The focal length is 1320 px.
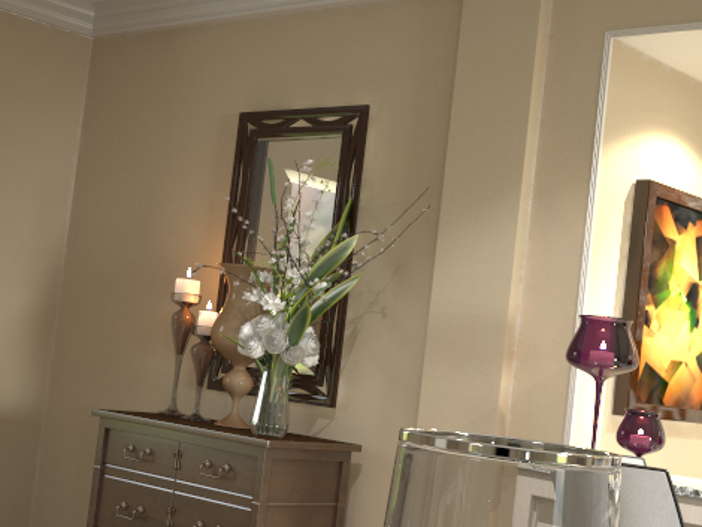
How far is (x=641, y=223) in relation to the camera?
3.90 m

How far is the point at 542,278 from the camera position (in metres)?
3.85

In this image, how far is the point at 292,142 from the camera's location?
4574 mm

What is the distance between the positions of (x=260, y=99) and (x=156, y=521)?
1540mm

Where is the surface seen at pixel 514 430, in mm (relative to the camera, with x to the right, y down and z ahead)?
(469, 482, 3839)

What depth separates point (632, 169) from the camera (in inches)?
155

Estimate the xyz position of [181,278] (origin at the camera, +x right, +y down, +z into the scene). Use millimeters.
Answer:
(-627, 55, 4857)

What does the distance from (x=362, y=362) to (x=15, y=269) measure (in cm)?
166

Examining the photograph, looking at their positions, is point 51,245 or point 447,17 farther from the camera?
point 51,245

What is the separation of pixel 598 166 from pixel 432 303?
648 millimetres

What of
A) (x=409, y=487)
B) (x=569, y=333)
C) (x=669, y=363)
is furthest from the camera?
(x=669, y=363)

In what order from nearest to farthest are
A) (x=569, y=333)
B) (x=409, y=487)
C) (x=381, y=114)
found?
(x=409, y=487) < (x=569, y=333) < (x=381, y=114)

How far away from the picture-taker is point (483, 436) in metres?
1.54

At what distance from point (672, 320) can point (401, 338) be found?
82 centimetres

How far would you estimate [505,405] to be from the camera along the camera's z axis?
3.84 meters

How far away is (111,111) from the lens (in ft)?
17.3

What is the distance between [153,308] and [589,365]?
2.05m

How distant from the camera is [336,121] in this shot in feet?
14.5

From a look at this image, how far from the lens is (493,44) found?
13.1 ft

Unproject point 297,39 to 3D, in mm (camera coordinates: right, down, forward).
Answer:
(-187, -783, 4621)

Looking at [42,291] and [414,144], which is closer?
[414,144]

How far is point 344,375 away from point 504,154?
91 centimetres

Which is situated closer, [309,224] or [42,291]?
[309,224]
